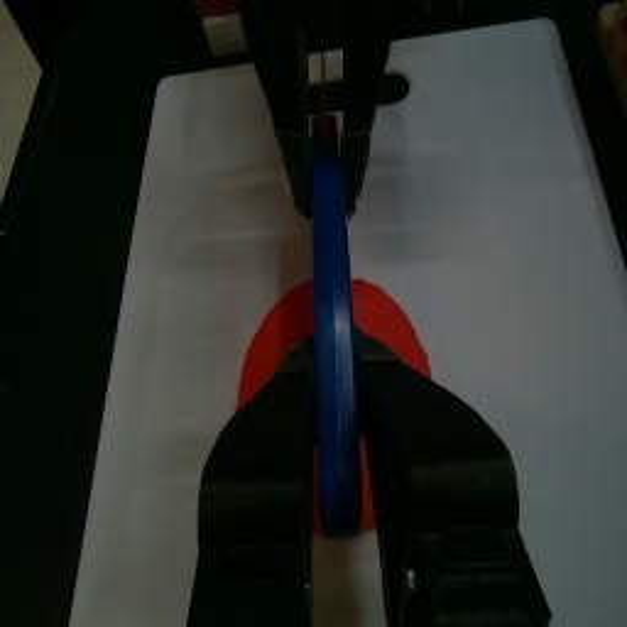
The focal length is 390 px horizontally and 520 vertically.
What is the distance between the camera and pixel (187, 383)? Approximately 21 cm.
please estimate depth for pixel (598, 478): Its depth is about 17 cm.
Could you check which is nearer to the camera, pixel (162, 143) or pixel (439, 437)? I'd say pixel (439, 437).
